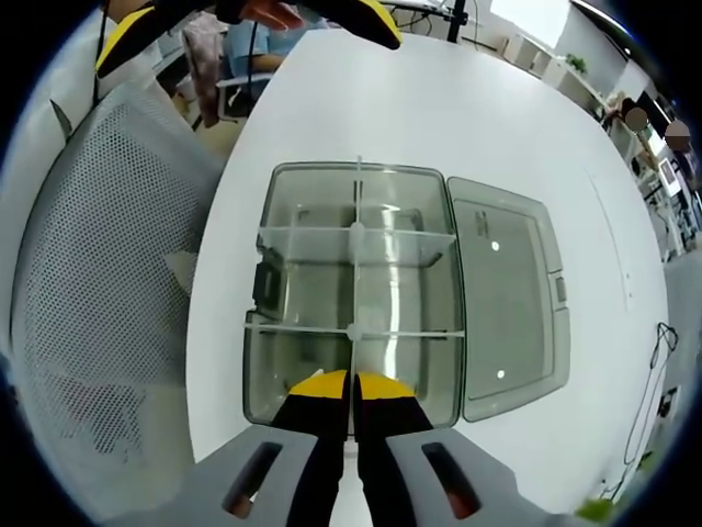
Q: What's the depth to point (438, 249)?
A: ~13.7 centimetres
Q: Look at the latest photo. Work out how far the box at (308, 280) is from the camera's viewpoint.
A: ~16.4 centimetres
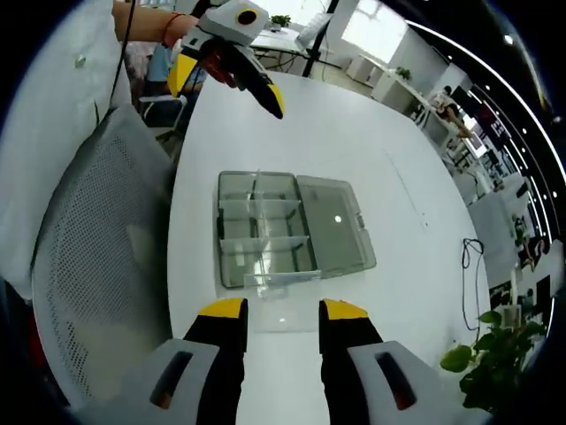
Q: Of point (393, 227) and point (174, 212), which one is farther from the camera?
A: point (393, 227)
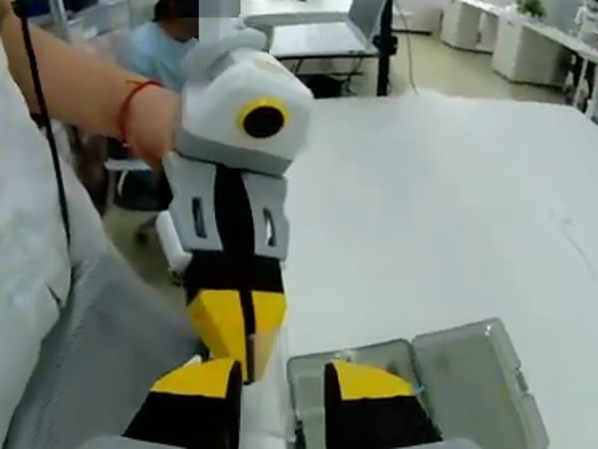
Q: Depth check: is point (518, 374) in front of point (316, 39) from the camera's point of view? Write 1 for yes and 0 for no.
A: 1
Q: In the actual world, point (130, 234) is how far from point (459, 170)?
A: ~140.0 centimetres
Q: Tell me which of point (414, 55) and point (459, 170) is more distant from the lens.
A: point (414, 55)
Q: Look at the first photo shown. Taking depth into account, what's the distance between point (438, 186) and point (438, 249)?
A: ~4.6 centimetres
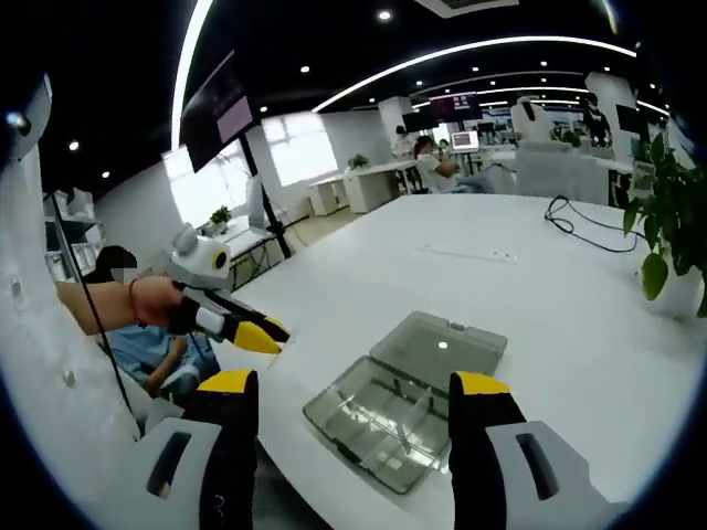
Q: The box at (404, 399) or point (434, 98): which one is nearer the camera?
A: the box at (404, 399)
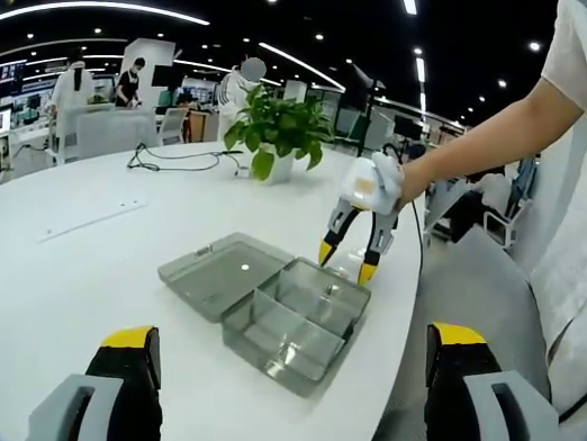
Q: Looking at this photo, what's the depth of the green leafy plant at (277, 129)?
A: ~67.2 centimetres
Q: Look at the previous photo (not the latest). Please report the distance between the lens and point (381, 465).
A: ~19.0 centimetres
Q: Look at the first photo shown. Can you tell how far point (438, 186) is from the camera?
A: ~14.4 centimetres
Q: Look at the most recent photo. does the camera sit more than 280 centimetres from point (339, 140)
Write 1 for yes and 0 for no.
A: 0
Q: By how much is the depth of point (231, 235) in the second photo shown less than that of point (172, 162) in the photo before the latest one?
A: 310.1 centimetres
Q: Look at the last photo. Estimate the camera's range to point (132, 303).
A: ~23.6 centimetres
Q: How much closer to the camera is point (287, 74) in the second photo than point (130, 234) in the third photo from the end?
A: 82.4 centimetres
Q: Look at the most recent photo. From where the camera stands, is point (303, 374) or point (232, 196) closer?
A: point (303, 374)
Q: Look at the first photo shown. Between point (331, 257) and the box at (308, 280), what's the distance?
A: ~2.5 centimetres
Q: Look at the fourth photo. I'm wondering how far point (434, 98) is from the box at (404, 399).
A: ~298.1 centimetres
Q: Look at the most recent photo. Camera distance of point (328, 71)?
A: ~470.7 centimetres
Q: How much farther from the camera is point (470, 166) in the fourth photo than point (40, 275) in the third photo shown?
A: 230.0 centimetres
